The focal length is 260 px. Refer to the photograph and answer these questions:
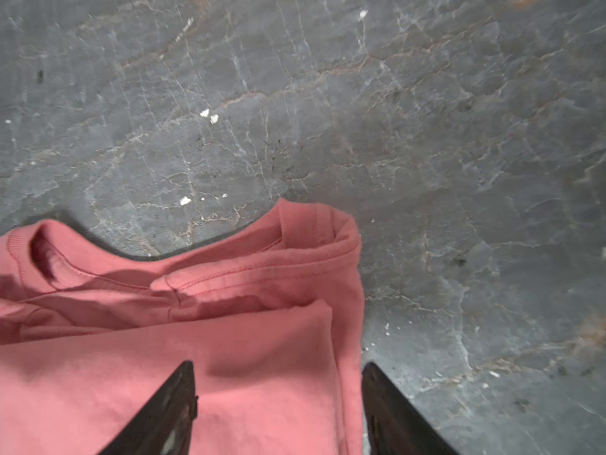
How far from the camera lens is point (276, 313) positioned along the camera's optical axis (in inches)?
5.38

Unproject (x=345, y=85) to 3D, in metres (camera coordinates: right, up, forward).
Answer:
(0.024, 0.079, 0.154)

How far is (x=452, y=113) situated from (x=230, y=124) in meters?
0.128

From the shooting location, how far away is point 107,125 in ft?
0.521

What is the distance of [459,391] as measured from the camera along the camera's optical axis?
141 mm

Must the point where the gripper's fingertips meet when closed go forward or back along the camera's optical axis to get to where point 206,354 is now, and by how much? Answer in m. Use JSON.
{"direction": "forward", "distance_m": 0.038}

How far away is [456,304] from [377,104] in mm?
112

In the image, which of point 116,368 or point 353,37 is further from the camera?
point 353,37

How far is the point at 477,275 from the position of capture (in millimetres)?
144

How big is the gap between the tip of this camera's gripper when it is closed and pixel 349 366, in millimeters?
58

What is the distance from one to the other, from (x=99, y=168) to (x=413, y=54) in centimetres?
20.6

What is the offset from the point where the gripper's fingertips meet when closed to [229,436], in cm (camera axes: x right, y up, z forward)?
(-2.8, -5.0, 3.4)

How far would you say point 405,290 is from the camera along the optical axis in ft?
0.476

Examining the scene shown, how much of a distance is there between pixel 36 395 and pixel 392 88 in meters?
0.260

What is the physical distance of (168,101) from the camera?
0.519 feet

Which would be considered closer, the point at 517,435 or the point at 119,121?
the point at 517,435

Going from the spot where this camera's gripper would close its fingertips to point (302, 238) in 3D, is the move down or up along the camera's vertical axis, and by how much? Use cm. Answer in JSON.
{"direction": "up", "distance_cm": 4.5}

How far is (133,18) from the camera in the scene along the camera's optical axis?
16.3cm

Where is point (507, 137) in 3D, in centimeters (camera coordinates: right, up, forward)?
(10.9, 4.5, 14.9)

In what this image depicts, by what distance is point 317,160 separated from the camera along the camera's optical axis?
152 millimetres

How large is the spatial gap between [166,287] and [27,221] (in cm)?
11.3

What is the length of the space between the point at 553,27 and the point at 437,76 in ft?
0.202

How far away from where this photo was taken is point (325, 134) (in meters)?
0.153

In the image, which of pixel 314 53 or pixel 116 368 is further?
pixel 314 53

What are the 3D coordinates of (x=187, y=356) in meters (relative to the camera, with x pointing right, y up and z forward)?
(-0.063, -0.065, 0.132)
